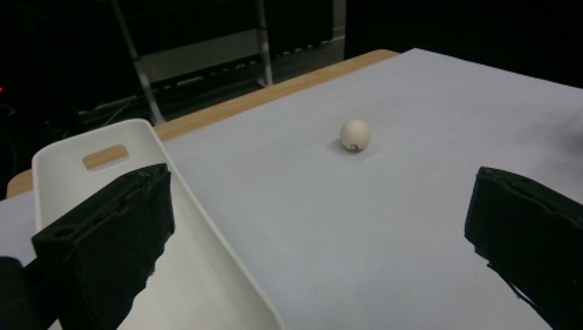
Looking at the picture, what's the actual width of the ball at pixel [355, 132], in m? 0.038 meters
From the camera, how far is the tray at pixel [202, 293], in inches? 9.8 inches
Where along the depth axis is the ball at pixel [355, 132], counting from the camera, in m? 0.375 meters
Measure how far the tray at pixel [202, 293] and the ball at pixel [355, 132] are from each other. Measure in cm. 24.9 centimeters
